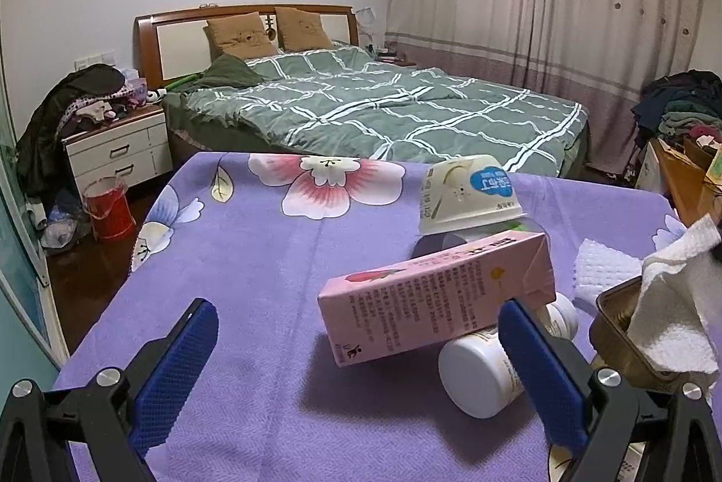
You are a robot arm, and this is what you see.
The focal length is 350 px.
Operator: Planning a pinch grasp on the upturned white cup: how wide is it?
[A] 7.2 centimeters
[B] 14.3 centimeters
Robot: A
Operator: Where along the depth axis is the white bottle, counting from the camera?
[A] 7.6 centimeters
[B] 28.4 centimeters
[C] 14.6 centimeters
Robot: C
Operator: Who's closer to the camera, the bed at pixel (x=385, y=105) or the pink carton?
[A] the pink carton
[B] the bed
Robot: A
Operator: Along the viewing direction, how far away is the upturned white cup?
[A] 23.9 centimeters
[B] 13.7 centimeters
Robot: A
